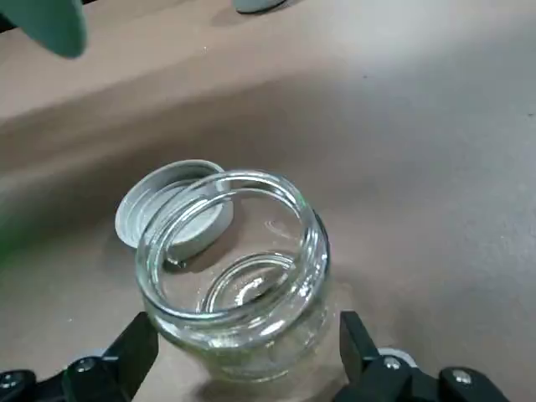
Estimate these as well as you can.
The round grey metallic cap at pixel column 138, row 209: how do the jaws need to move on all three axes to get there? To get to the round grey metallic cap at pixel column 138, row 209: 3.6 inches to the left, 1.5 inches up and 3.8 inches forward.
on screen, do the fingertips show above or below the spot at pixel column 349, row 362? The fingertips appear above the spot at pixel column 349, row 362 in the photo.
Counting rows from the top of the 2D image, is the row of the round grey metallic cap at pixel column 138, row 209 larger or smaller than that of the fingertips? The row number is smaller for the round grey metallic cap at pixel column 138, row 209.
